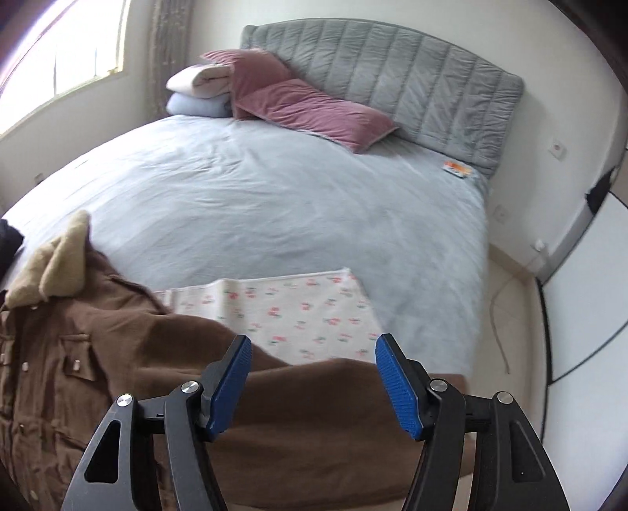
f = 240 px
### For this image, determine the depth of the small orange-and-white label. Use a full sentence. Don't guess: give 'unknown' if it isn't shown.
In camera coordinates, the small orange-and-white label has a depth of 32.8in.

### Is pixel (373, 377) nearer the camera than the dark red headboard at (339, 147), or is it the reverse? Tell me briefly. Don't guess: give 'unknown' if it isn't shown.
unknown

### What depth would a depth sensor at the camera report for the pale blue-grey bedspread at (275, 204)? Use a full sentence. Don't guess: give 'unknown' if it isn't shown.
The distance between the camera and the pale blue-grey bedspread at (275, 204) comes out to 18.9in.

